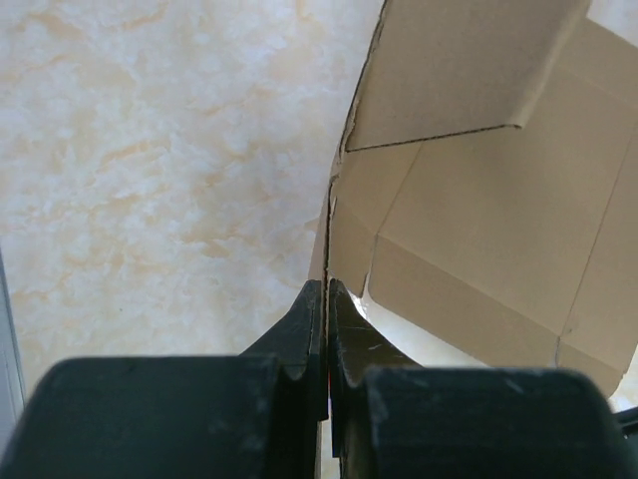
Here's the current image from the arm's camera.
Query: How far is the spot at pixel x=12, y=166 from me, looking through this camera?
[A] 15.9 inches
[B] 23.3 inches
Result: A
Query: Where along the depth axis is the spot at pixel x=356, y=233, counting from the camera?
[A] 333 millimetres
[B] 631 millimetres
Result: A
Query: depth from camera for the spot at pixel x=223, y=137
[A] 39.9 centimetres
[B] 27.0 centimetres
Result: A
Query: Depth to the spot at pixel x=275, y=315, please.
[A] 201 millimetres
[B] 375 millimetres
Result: B
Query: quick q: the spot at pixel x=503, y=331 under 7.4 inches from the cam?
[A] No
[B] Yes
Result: A
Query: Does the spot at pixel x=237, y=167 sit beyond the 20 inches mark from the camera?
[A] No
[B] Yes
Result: A
